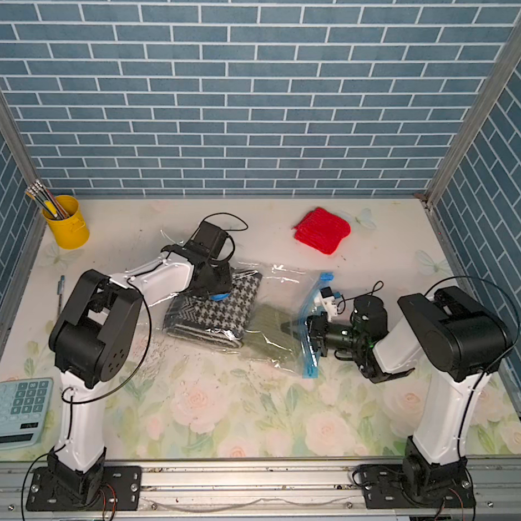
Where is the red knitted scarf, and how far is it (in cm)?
(321, 229), 110.2 cm
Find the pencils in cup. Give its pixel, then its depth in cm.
(38, 192), 101.8 cm
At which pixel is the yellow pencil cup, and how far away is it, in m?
(71, 233), 1.057 m
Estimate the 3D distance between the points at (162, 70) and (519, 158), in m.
0.832
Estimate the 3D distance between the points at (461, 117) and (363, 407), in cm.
77.4
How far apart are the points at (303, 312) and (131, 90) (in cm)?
66.5
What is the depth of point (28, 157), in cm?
113.4
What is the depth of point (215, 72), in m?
0.960
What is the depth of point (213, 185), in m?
1.239
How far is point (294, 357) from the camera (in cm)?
86.5
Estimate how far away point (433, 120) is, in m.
1.067
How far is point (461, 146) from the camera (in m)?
1.113
